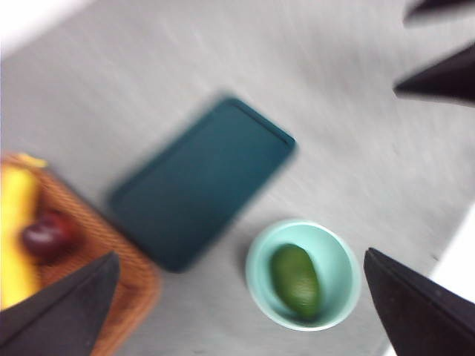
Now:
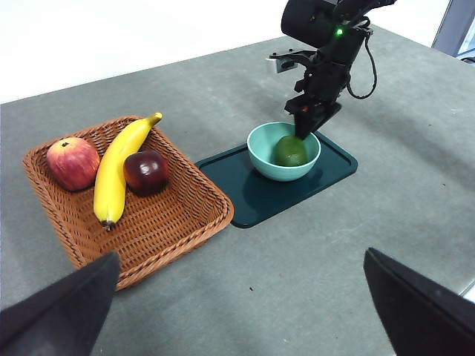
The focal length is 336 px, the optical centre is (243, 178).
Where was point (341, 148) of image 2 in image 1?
[278, 128]
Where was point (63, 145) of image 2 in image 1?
out of view
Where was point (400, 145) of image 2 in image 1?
[346, 105]
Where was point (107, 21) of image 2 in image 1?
out of view
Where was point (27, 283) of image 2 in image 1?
out of view
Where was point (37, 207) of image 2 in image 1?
out of view
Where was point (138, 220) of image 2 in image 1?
hidden
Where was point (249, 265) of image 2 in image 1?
[191, 321]
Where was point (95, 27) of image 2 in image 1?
out of view
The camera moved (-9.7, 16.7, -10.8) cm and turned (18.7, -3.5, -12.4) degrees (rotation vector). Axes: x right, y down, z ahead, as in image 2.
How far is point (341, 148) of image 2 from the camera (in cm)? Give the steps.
In image 1: (278, 128)
Lens distortion: small
Corrected for the turn = (278, 128) rotated by (-18.7, 3.5, 12.4) degrees = (297, 249)
Disparity in y = 249 − 148 = 101 px
Pixels from centre = 249 − 178 = 71 px
Depth = (focal length × move down − pixels from centre × move ahead) / disparity = (336 × 16.7 − 71 × (-10.8)) / 101 = (5611.2 − (-766.8)) / 101 = 6378 / 101 = 63.1 cm
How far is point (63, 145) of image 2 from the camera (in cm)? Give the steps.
In image 1: out of view, so can't triangulate
Depth ≈ 48.6 cm
